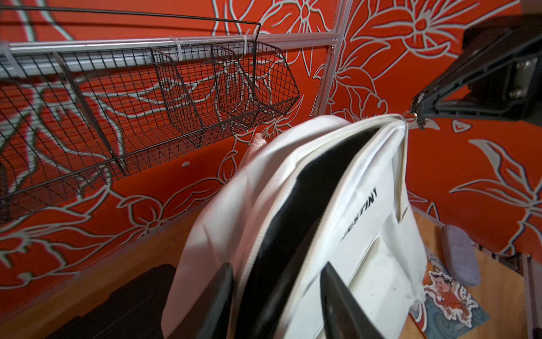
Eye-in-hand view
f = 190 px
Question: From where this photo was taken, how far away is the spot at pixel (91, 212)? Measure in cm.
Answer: 38.6 cm

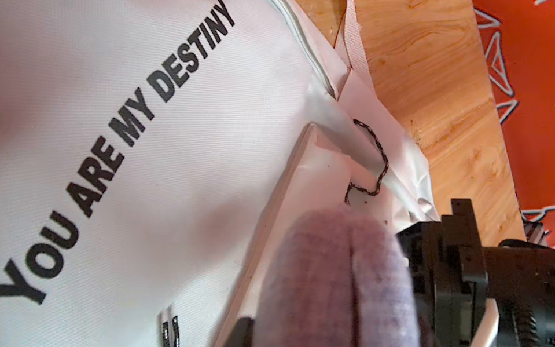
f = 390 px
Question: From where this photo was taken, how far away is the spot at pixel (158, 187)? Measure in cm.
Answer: 22.2 cm

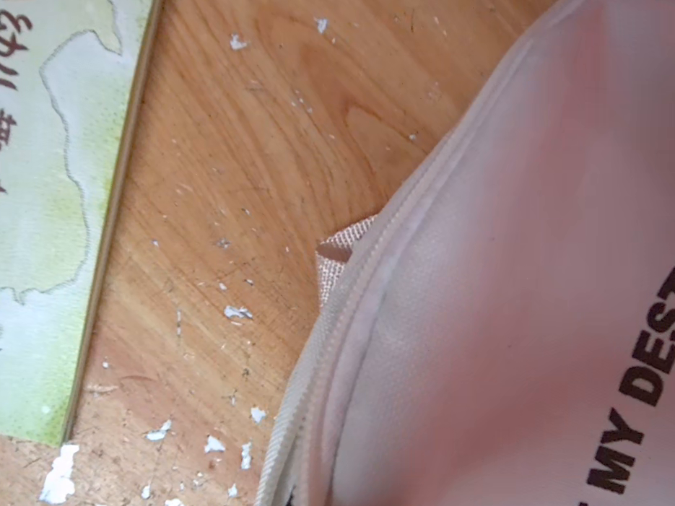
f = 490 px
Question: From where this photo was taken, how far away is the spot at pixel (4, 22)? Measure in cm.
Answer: 15.1 cm

